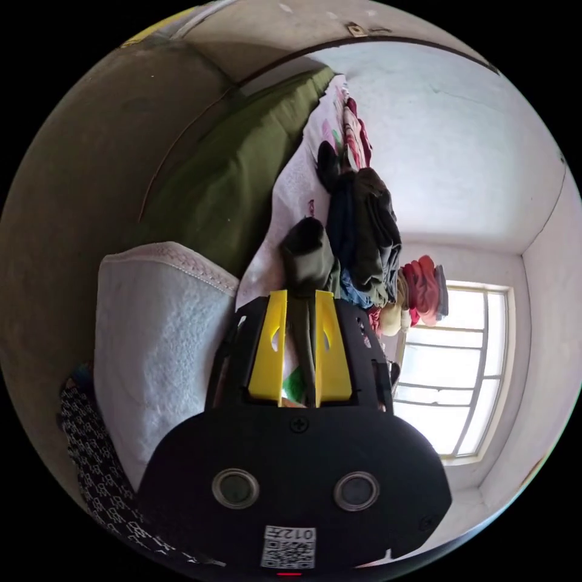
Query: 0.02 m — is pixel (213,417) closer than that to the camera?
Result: no
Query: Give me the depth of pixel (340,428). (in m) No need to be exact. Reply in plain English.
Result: Roughly 0.04 m from the viewpoint.
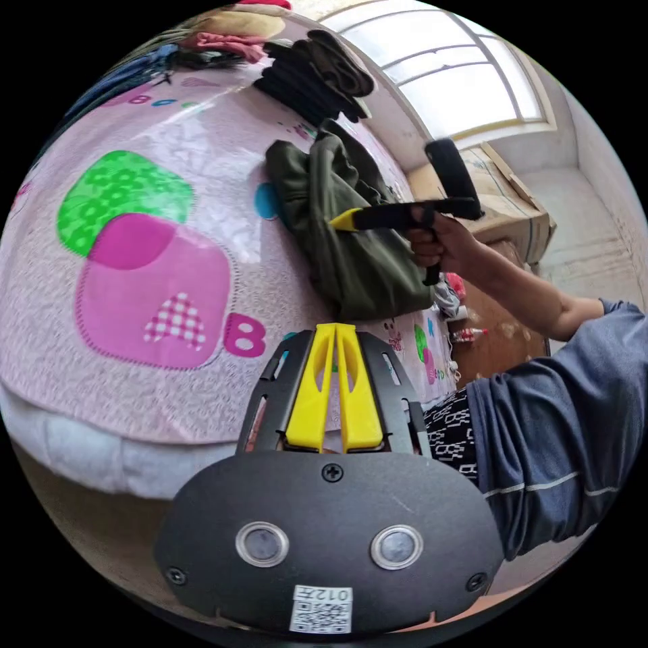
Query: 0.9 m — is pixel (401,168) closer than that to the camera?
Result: no
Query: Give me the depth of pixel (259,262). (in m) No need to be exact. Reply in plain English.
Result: Roughly 0.20 m from the viewpoint.
